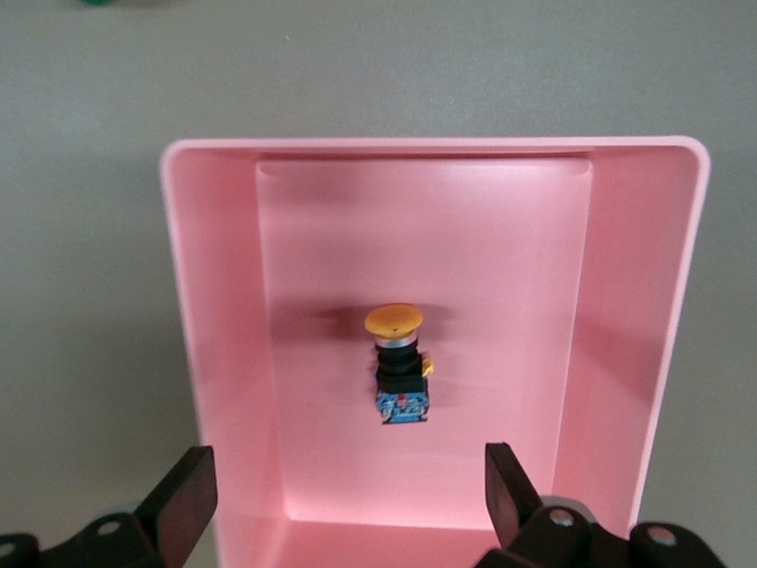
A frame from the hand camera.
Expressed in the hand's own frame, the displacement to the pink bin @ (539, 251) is 11.9 centimeters to the right, 6.6 centimeters up and 15.0 centimeters forward.
